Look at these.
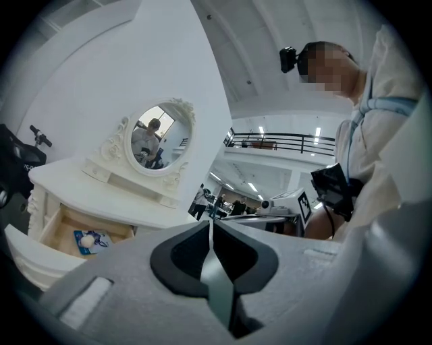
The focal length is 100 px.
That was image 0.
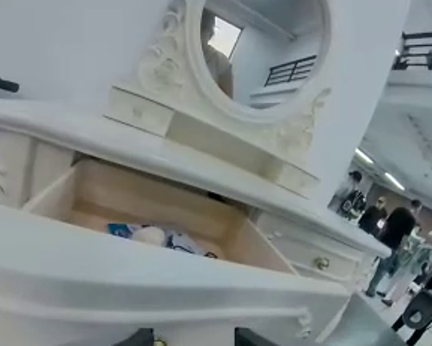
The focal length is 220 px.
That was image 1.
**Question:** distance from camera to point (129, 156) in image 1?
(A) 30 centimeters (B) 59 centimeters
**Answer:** (A) 30 centimeters

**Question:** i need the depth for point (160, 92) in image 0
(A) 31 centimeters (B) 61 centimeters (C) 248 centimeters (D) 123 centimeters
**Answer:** (B) 61 centimeters

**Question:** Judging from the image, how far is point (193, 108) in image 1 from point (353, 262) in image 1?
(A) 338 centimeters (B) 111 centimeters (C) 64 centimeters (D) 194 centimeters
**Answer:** (C) 64 centimeters

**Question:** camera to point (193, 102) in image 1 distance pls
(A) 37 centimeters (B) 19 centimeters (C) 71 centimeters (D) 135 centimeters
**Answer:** (C) 71 centimeters

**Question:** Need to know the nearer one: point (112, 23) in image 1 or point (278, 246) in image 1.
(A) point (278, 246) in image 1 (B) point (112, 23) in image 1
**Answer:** (A) point (278, 246) in image 1

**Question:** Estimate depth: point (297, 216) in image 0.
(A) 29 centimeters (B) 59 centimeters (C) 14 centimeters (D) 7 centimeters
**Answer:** (C) 14 centimeters

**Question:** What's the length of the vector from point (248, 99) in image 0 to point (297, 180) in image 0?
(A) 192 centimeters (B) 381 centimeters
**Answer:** (B) 381 centimeters

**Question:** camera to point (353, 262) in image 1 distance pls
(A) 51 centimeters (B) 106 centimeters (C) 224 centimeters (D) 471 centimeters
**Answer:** (A) 51 centimeters

